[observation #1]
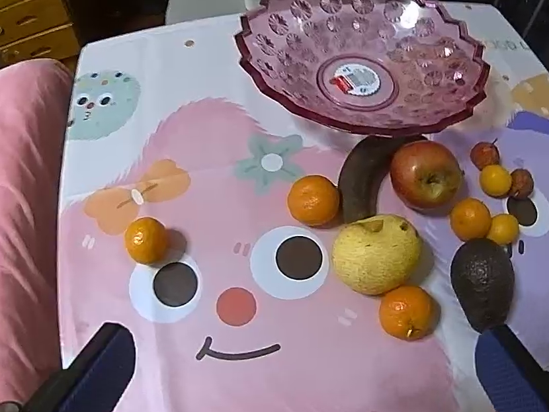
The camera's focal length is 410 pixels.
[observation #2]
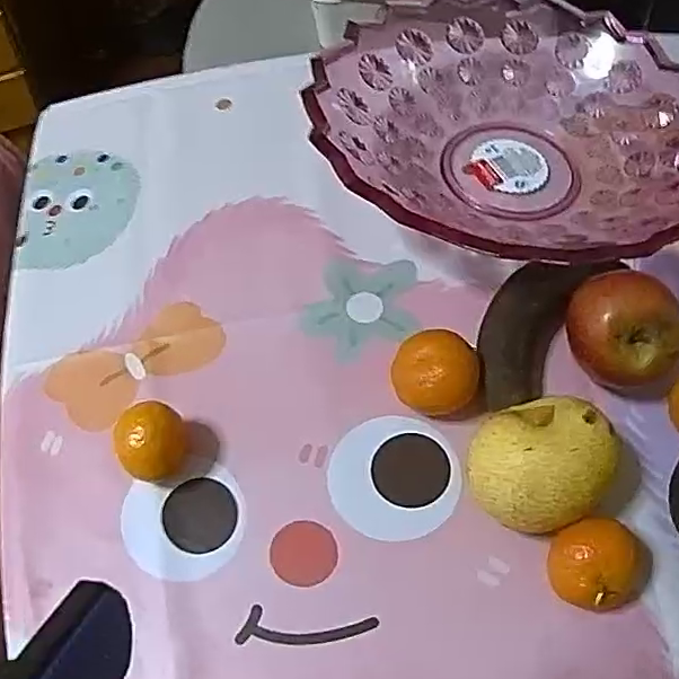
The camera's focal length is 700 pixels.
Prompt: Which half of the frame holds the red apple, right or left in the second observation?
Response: right

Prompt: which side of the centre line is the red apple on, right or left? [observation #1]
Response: right

